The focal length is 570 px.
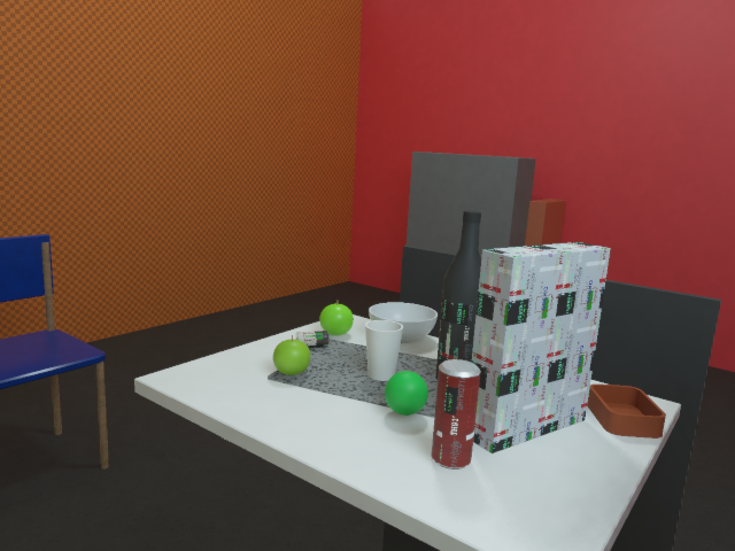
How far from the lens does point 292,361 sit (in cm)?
97.7

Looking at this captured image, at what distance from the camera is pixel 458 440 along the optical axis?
2.395 ft

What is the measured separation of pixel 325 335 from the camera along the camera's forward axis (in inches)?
44.88

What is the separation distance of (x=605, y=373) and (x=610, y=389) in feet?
1.215

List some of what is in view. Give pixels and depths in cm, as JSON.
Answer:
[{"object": "bowl", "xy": [407, 313], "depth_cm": 129.9}, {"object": "battery", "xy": [314, 339], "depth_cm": 113.1}, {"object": "box", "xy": [535, 339], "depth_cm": 78.6}, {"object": "cup", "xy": [383, 348], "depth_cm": 98.4}]

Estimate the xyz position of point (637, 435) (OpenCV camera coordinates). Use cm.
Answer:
(40.4, 23.9, 85.6)

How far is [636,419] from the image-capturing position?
33.50 inches

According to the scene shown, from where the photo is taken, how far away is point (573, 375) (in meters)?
0.857

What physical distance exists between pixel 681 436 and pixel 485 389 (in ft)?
2.292

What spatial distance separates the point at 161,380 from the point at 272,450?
0.967 feet

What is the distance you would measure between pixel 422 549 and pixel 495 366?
1.163 meters

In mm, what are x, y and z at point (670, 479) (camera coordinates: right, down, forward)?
(661, 445, 1252)

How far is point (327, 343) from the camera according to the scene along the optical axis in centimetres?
114.2

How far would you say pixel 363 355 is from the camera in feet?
3.683

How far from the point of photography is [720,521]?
207.3cm

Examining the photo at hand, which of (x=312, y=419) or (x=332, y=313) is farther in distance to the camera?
(x=332, y=313)

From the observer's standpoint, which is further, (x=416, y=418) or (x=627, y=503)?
(x=416, y=418)

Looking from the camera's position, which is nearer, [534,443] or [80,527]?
[534,443]
